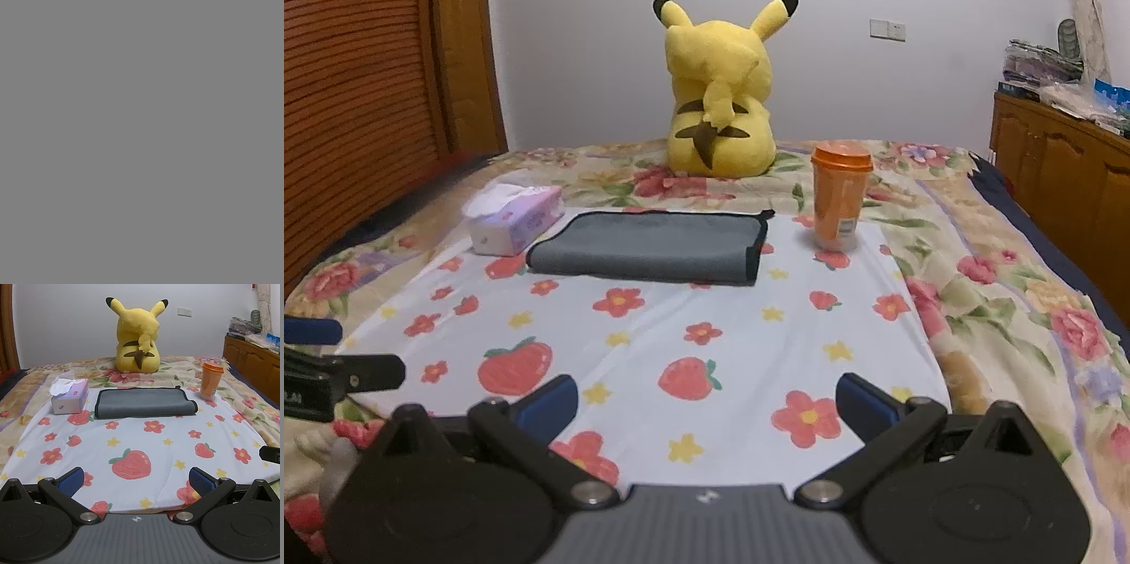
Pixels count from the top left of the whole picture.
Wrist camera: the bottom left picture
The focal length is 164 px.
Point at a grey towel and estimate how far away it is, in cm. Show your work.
Location: (144, 402)
Edge pixels: (95, 404), (193, 400)
Span in pixels = sqrt((193 - 95)^2 + (404 - 400)^2) = 98 px
Real span: about 29.8 cm
Distance = focal length * real span / span in pixels = 164 * 29.8 / 98 = 49.9 cm
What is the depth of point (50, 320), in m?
1.271
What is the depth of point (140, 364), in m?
0.750
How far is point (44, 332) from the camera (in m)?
1.339
